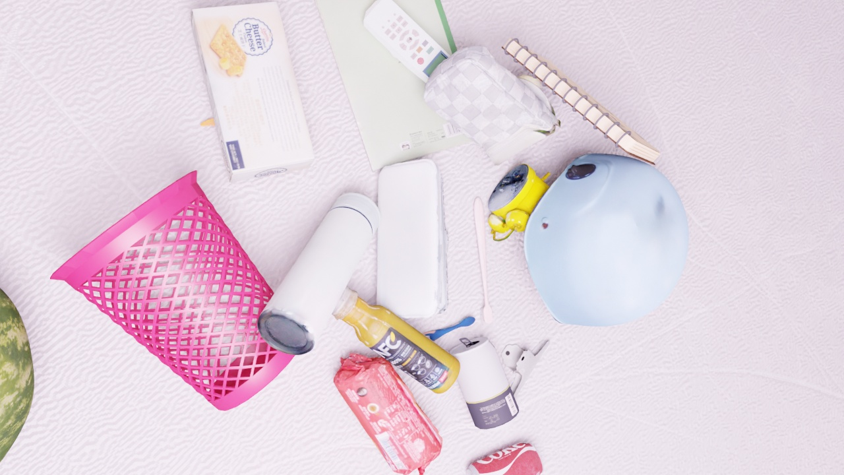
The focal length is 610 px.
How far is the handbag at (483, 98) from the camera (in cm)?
82.0
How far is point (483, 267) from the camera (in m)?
0.855
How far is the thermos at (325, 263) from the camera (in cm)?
71.1
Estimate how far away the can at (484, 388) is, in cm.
82.0
